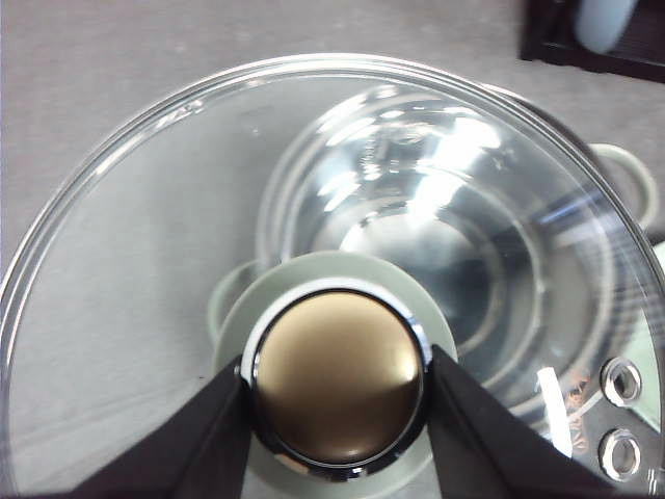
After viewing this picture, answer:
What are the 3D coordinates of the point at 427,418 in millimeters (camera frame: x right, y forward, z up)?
(19, 108, -39)

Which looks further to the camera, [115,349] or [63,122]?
[63,122]

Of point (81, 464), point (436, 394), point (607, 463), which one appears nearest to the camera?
point (436, 394)

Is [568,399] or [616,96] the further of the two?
[616,96]

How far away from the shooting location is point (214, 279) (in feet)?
1.396

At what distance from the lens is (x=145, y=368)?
399 mm

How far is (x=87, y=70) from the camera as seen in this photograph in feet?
1.604

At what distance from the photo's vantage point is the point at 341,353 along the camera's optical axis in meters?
0.109

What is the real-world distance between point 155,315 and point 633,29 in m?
0.586

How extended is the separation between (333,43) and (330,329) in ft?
1.534

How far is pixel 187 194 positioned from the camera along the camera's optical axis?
450mm

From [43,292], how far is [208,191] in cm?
16.7

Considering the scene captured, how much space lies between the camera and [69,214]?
167 millimetres

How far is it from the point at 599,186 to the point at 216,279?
12.94 inches

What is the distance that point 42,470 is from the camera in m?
0.371

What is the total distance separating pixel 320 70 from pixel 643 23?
0.525 metres

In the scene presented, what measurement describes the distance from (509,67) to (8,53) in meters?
0.530

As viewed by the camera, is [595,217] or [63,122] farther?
[63,122]

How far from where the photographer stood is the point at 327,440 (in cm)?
10.5

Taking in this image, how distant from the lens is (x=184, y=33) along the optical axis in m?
0.508

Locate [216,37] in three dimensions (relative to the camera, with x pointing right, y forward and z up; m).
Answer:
(-0.138, 0.507, 0.225)

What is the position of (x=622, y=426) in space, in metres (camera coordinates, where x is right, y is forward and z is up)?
(0.100, 0.170, -0.064)

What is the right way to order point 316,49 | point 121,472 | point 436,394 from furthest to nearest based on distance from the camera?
point 316,49
point 436,394
point 121,472
